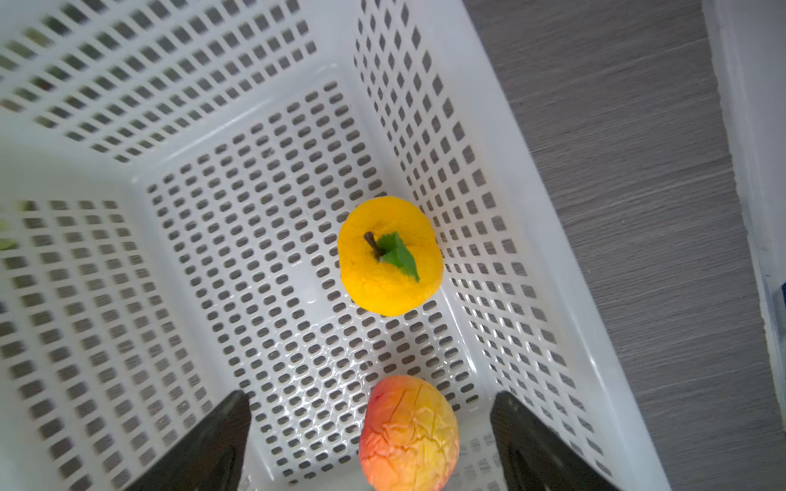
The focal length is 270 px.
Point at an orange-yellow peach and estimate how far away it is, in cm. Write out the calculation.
Position in the image: (410, 426)
Edge pixels: (362, 433), (458, 433)
Span in the image = 458 - 362 = 96 px
Real span: about 6.0 cm
Depth = focal length * real span / span in the image = 270 * 6.0 / 96 = 16.9 cm
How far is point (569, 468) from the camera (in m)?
0.061
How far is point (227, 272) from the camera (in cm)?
21.7
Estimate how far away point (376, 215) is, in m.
0.160
